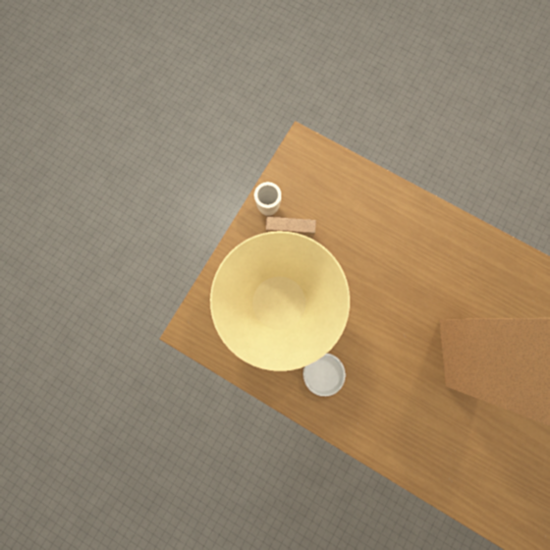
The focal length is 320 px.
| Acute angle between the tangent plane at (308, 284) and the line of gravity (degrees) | 28 degrees |
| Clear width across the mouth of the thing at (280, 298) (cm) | 20.6 centimetres |
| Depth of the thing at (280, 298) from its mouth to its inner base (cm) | 10.5 centimetres |
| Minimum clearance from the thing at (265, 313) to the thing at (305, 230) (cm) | 4.1 centimetres |
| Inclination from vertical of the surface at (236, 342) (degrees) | 27 degrees |
